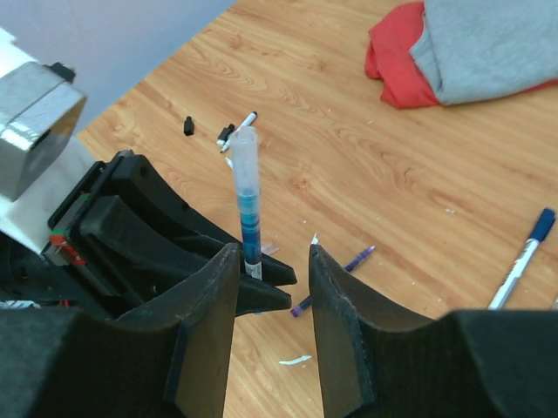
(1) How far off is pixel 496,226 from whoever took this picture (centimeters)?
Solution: 36.9 centimeters.
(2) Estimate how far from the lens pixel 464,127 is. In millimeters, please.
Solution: It's roughly 436 millimeters from the lens.
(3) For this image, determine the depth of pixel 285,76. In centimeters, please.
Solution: Somewhere near 56.0 centimeters.
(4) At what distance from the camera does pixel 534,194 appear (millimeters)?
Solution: Roughly 376 millimeters from the viewpoint.
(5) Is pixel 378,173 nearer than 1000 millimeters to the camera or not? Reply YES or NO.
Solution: YES.
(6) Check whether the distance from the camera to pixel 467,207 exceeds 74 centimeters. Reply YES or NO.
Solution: NO.
